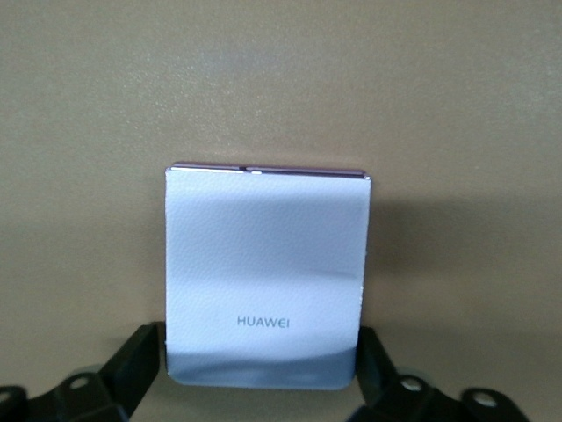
What depth would a depth sensor at the camera report for the phone at pixel (x=265, y=273)? Tell me briefly. Answer: Around 12.8 centimetres.
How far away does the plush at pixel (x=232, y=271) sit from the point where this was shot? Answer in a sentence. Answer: The camera can't see the plush from here.
From the camera, how far is the spot at (x=444, y=117)? Tell me briefly. Answer: Roughly 13.2 centimetres.
Let me know the depth of the spot at (x=431, y=297). Tell me briefly. Answer: Close to 14.2 centimetres.
